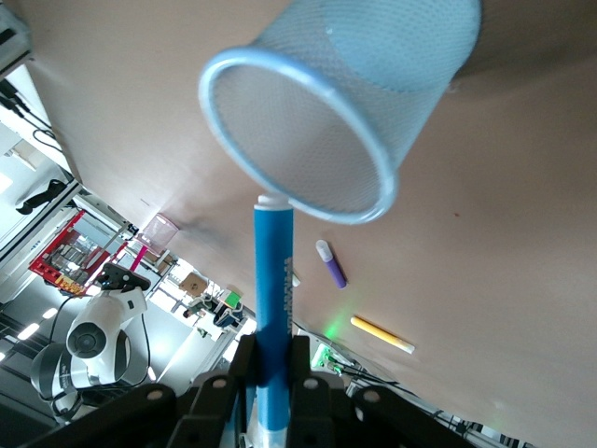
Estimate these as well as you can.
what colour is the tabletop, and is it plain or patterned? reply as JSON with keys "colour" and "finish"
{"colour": "brown", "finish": "plain"}

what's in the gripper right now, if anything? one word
Marker

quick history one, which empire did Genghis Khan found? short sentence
Genghis Khan founded the Mongol Empire.

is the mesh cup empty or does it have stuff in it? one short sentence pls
The mesh cup looks empty.

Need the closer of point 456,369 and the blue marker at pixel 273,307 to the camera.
The blue marker at pixel 273,307.

